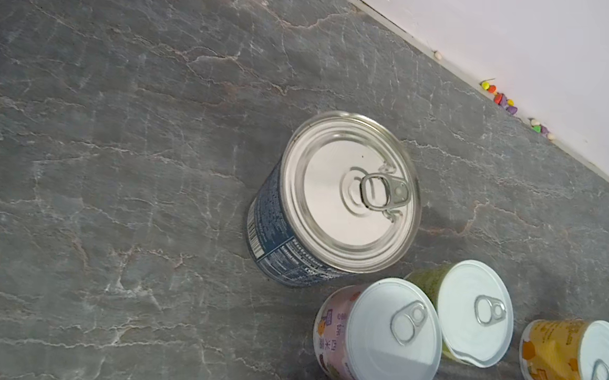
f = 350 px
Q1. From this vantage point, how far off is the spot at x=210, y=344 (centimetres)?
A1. I'd estimate 24.7 cm.

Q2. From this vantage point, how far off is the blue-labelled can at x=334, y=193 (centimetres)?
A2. I'd estimate 19.0 cm.

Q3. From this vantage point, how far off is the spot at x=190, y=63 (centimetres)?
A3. I'd estimate 30.2 cm.

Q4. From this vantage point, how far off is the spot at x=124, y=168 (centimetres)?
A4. I'd estimate 26.3 cm.

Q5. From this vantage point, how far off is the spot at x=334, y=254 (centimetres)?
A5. I'd estimate 18.0 cm.

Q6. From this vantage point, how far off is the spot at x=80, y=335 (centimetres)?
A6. I'd estimate 22.6 cm.

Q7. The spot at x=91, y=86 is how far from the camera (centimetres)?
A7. That's 27.2 cm.

